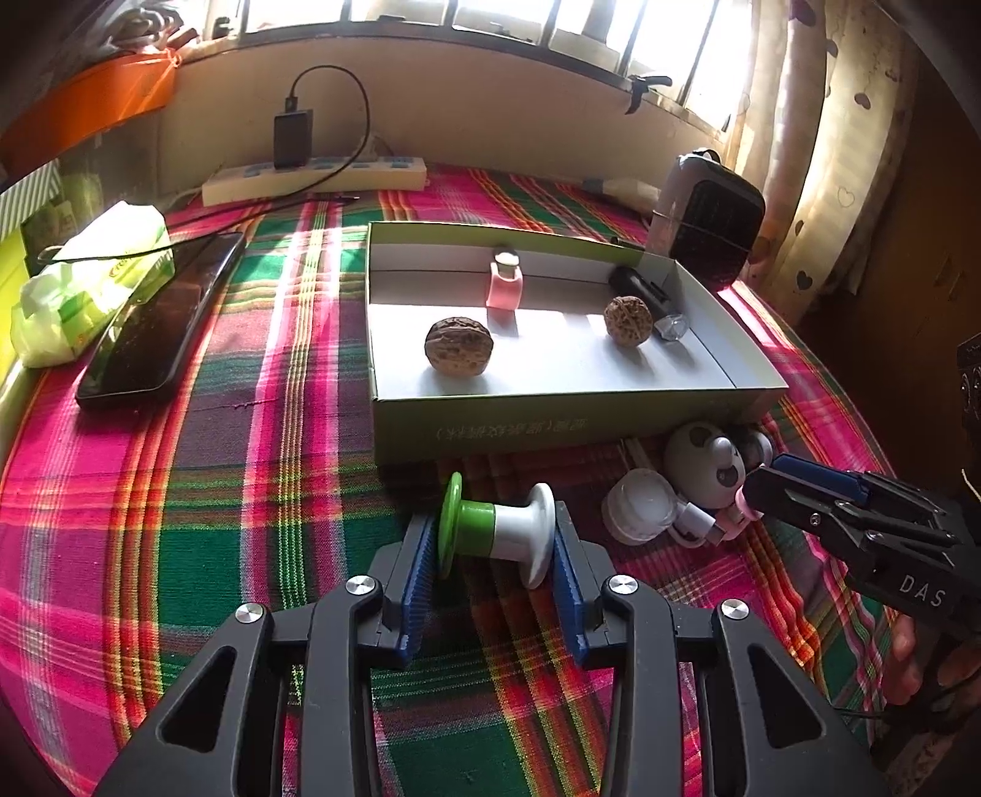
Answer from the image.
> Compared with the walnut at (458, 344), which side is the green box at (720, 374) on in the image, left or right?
right
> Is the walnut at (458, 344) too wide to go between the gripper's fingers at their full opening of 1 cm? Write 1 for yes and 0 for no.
1
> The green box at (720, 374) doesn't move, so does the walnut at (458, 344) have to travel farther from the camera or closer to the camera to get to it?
farther
